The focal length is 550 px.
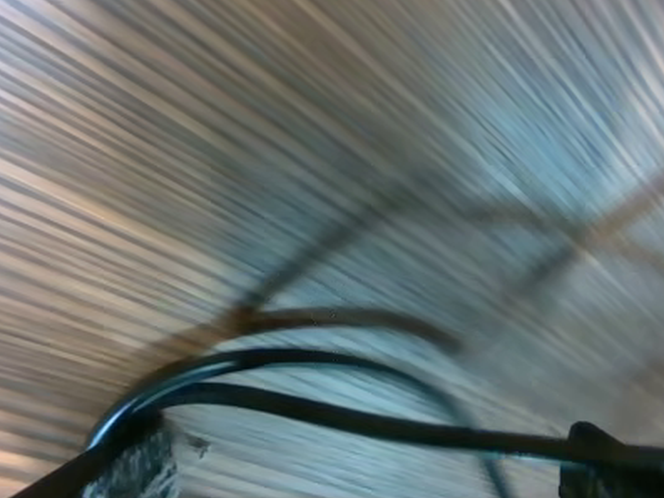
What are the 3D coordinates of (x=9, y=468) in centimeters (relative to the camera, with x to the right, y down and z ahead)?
(-5.7, 3.9, 9.9)

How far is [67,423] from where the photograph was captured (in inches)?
3.70

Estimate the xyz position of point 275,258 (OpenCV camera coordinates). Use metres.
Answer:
(-0.008, 0.001, 0.080)

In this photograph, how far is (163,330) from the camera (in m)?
0.08

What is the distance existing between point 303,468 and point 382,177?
0.07m

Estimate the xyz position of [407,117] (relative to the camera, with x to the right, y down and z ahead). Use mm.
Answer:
(10, -17, 69)

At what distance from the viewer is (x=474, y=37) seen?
0.210 feet

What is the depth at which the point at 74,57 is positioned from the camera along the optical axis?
2.30 inches

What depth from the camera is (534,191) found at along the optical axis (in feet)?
0.26

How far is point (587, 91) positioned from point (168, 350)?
73 millimetres

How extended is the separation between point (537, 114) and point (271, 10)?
3.8 cm

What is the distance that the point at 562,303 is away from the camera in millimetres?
98

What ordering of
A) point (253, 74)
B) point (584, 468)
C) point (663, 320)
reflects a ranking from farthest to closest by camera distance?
point (663, 320), point (584, 468), point (253, 74)

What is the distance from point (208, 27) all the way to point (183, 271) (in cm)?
3.4

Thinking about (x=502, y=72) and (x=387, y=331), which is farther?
(x=387, y=331)

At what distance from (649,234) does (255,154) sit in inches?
2.75

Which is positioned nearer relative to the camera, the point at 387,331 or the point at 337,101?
the point at 337,101

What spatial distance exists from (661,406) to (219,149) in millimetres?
129

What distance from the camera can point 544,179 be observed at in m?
0.08

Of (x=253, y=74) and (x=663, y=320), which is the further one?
(x=663, y=320)

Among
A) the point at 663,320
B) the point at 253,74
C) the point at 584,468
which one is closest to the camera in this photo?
the point at 253,74

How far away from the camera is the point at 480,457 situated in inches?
4.93

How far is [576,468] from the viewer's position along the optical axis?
0.09 metres
